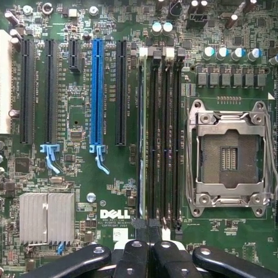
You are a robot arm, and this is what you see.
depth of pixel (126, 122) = 200 millimeters
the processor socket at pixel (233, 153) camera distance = 203 millimeters
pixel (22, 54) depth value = 191 millimeters
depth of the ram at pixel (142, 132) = 193 millimeters
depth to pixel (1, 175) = 199 millimeters
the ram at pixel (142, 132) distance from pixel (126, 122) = 19 millimeters
